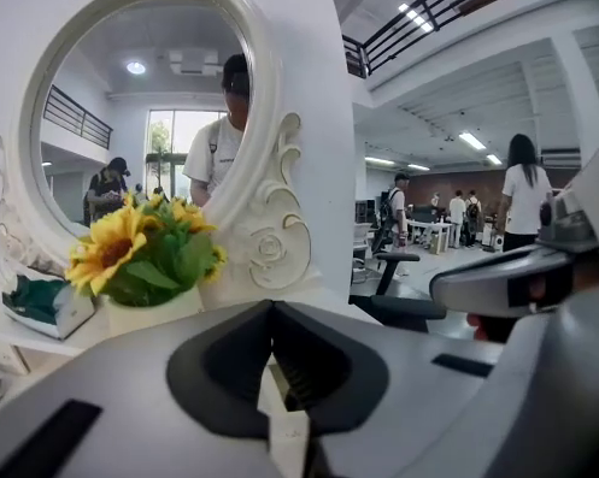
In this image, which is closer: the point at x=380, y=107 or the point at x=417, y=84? point at x=417, y=84
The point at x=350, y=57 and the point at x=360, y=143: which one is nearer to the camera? point at x=350, y=57
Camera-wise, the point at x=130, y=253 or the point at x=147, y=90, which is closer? point at x=130, y=253
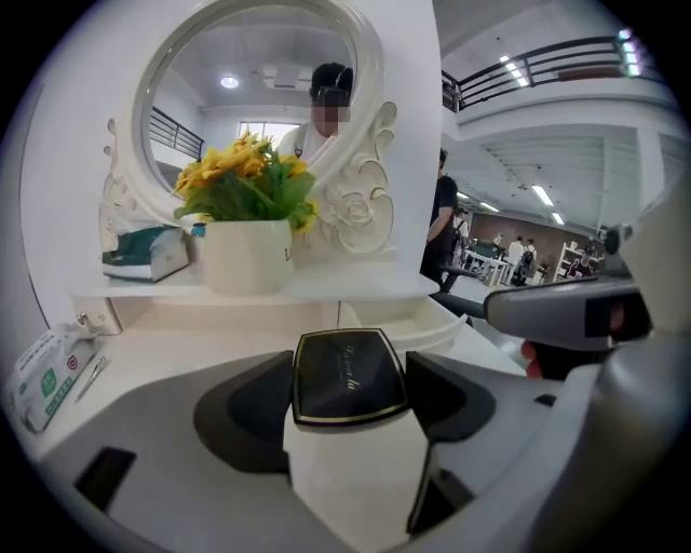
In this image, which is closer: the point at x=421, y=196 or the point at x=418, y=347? point at x=418, y=347
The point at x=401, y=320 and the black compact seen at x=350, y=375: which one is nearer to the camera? black compact seen at x=350, y=375
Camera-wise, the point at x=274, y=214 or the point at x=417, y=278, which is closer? point at x=274, y=214
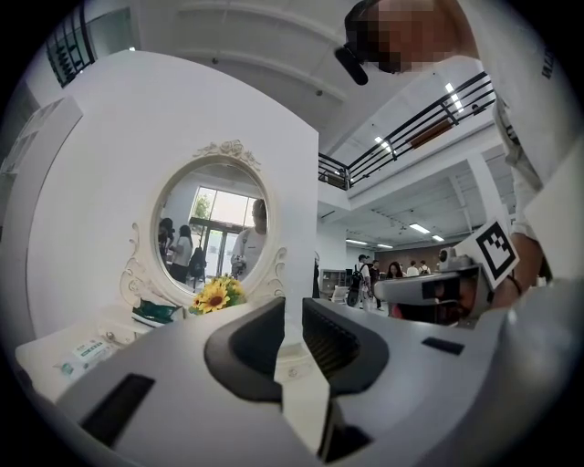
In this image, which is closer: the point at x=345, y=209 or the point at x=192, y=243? point at x=192, y=243
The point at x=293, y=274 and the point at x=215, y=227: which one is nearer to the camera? point at x=215, y=227
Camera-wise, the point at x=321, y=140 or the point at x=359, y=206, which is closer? point at x=359, y=206
